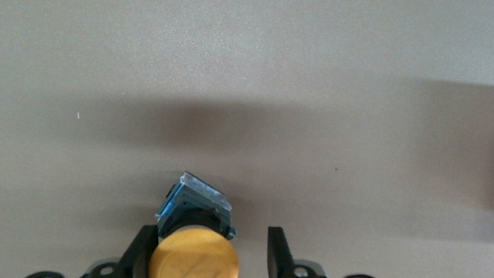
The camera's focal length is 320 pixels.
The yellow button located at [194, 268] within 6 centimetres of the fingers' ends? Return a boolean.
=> true
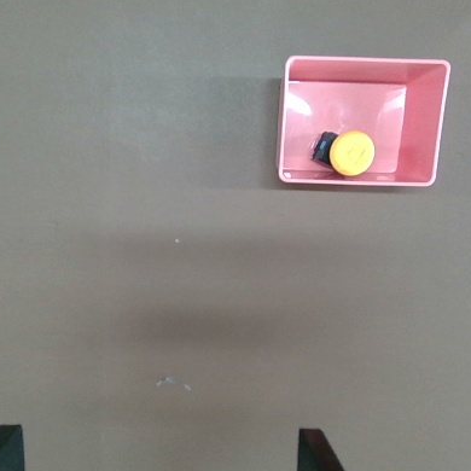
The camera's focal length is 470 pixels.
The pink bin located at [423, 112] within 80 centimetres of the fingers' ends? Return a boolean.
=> true
